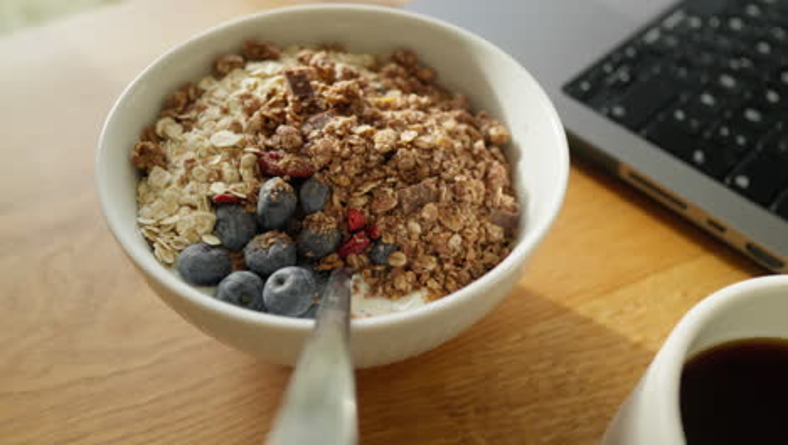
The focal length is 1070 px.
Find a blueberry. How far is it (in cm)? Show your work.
Location: (204, 265)
Edge pixels: (179, 265), (231, 263)
Apparent size = √((231 - 179)² + (265 - 263)²) = 52 px
True size ≈ 1.6 cm
Depth = focal length × true size / apparent size = 1070 × 1.6 / 52 = 32.9 cm
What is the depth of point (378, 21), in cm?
38.9
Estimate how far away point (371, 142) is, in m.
0.350
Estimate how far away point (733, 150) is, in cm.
40.3
